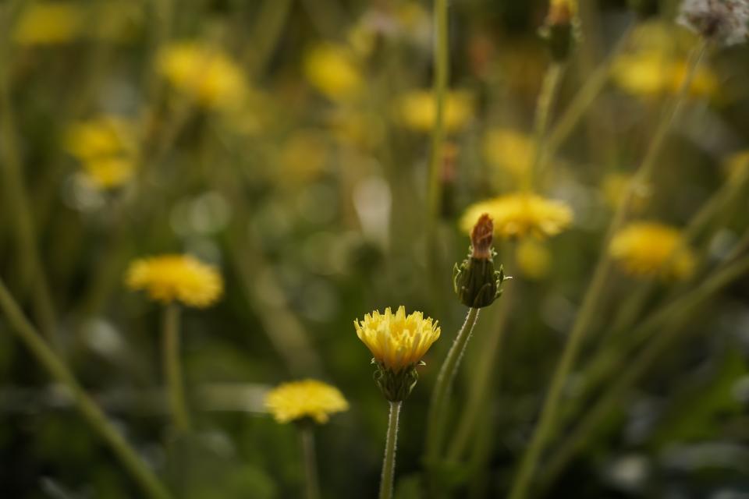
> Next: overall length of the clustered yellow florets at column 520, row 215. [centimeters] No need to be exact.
Roughly 4 cm
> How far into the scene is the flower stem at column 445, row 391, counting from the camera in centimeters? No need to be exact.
Roughly 43 cm
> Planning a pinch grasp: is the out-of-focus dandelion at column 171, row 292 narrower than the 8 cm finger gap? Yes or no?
Yes
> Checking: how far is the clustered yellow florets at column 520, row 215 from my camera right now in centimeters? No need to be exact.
Roughly 46 cm
